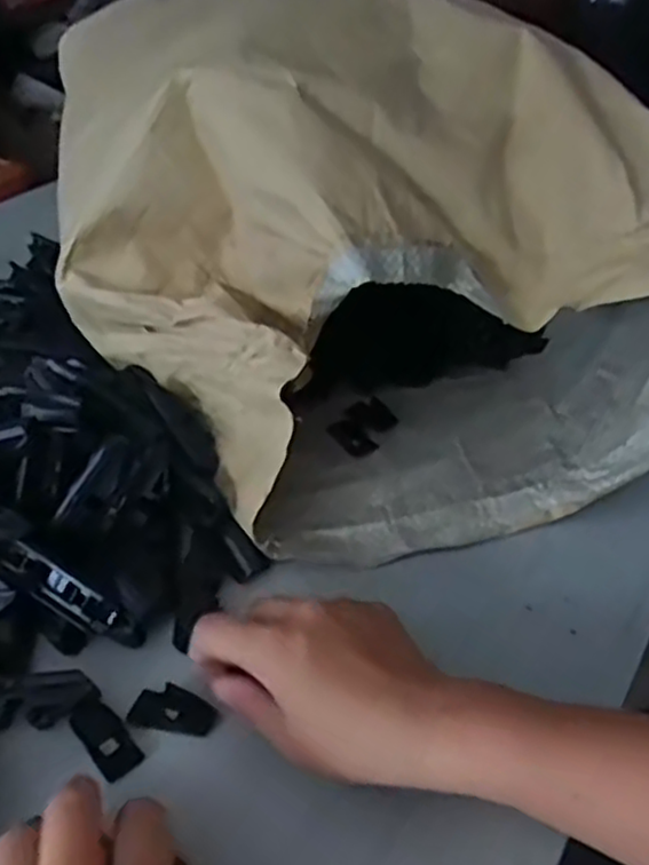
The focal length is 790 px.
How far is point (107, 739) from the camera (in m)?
0.37
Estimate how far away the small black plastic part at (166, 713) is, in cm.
37.9
